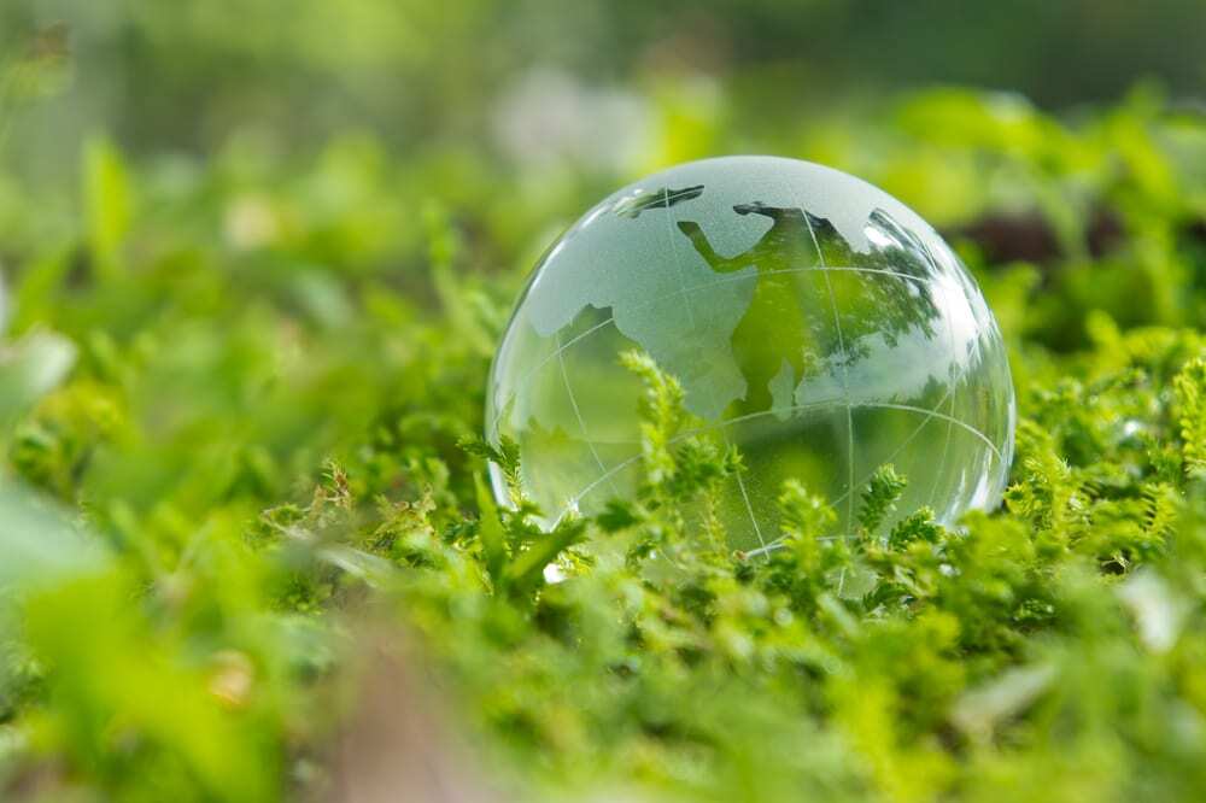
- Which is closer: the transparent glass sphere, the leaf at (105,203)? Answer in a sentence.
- Checking the transparent glass sphere against the leaf at (105,203), the one with less depth is the transparent glass sphere.
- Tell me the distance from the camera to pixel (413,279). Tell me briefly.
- The depth of pixel (413,279) is 448 mm.
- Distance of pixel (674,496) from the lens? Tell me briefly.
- Pixel (674,496) has a depth from the camera of 194 mm.
